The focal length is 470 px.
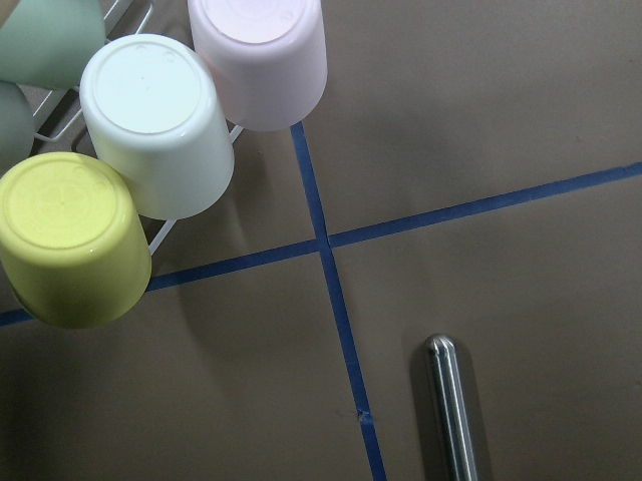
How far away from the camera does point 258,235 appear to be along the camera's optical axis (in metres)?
0.352

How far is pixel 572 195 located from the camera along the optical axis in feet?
1.146

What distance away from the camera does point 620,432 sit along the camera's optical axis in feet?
1.141

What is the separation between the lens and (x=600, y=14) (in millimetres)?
350

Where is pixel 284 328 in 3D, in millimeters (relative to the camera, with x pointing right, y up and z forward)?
(-28, -64, 351)

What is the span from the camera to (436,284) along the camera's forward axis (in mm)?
350

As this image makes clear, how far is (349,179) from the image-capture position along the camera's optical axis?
35.1 cm

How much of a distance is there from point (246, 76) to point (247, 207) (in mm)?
143

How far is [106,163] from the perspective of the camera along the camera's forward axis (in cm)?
21.8

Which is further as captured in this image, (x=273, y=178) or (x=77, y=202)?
(x=273, y=178)

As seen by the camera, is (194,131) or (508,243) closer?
(194,131)

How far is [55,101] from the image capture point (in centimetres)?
34.9

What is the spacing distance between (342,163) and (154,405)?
23.1 cm

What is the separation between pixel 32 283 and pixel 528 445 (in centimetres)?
34.4

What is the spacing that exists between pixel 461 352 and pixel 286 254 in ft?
0.495

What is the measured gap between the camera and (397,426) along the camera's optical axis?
13.76 inches

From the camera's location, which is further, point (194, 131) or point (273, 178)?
point (273, 178)

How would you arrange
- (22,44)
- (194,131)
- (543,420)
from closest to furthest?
1. (194,131)
2. (22,44)
3. (543,420)

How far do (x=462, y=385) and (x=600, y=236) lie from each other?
0.497 feet

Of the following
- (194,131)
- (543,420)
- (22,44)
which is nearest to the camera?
(194,131)

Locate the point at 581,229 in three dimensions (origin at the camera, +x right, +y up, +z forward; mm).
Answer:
(195, 10, 349)

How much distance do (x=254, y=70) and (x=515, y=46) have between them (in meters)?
0.232

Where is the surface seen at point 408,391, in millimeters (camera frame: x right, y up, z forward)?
(65, -111, 350)
